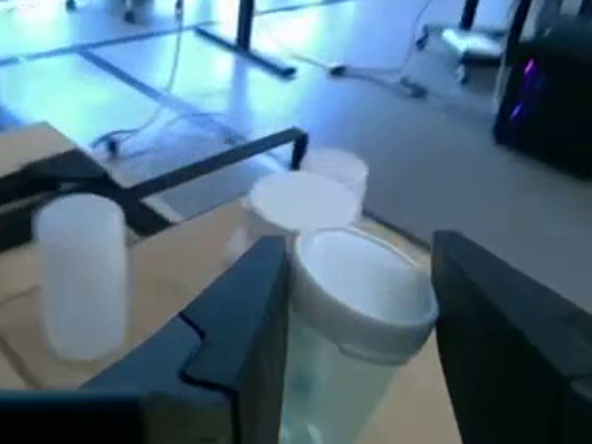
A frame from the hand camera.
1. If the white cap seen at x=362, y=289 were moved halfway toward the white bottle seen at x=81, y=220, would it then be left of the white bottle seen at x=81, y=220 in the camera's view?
no
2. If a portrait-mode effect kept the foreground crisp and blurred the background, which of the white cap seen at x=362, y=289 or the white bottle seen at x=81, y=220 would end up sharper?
the white cap
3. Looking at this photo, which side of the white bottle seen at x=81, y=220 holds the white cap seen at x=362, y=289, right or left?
right
